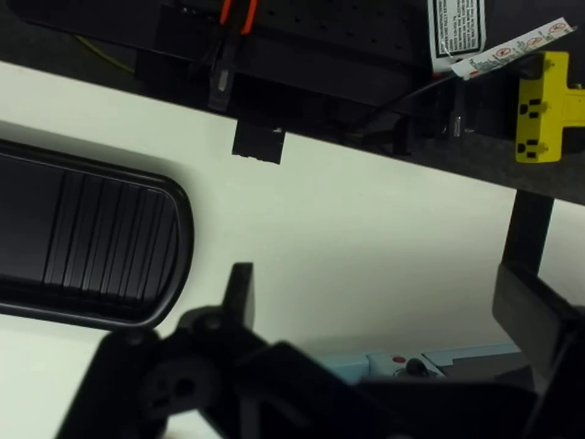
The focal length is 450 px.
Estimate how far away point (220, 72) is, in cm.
39.9
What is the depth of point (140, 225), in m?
0.444
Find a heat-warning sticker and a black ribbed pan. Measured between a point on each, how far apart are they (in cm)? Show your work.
Heat-warning sticker: at (456, 28), depth ≈ 42.9 cm
Black ribbed pan: at (47, 233), depth ≈ 43.3 cm
Difference across the image ≈ 44.1 cm
Depth difference = 43.3 - 42.9 = 0.4 cm
Straight-line distance = sqrt(difference across the image^2 + depth difference^2) = sqrt(44.1^2 + 0.4^2) = 44.1 cm
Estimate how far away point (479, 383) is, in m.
0.097
